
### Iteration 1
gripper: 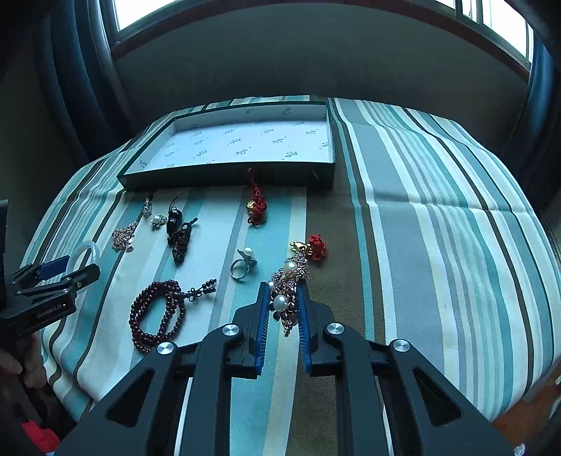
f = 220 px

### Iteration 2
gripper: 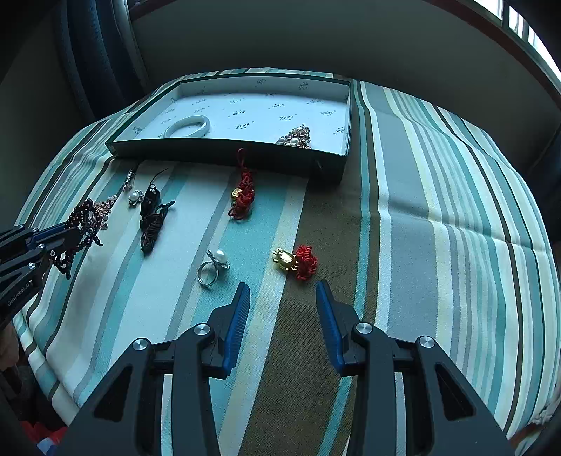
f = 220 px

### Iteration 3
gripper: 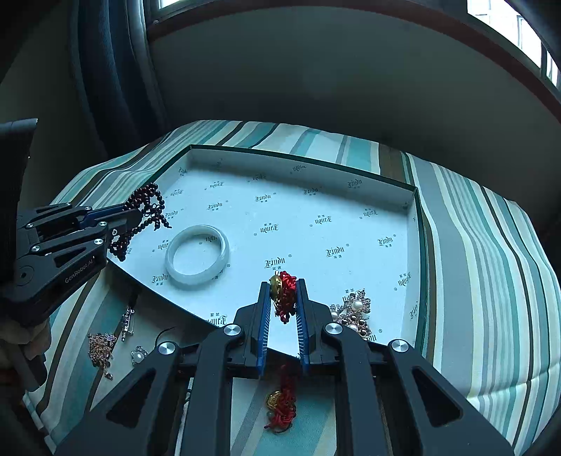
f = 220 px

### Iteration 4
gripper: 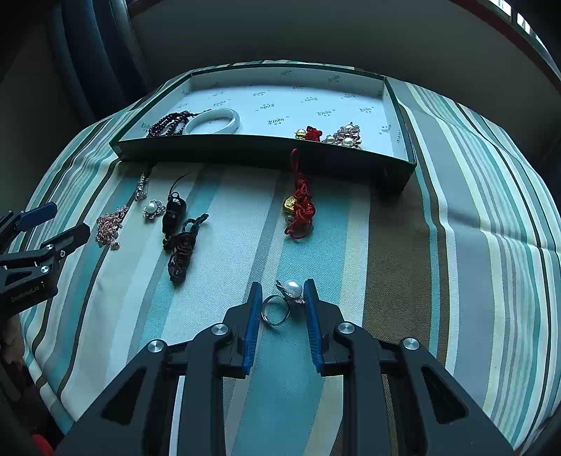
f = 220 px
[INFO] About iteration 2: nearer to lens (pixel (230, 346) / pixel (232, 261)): Pixel (230, 346)
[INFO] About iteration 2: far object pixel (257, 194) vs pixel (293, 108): Pixel (293, 108)
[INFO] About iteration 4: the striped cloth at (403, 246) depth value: 0.138 m
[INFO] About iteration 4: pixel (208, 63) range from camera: 0.593 m
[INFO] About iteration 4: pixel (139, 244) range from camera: 0.153 m
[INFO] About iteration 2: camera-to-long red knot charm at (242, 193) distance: 0.178 m
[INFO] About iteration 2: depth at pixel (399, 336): 0.124 m
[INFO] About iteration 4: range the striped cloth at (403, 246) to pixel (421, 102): 0.355 m
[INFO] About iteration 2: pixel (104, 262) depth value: 0.159 m
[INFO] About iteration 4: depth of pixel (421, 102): 0.292 m
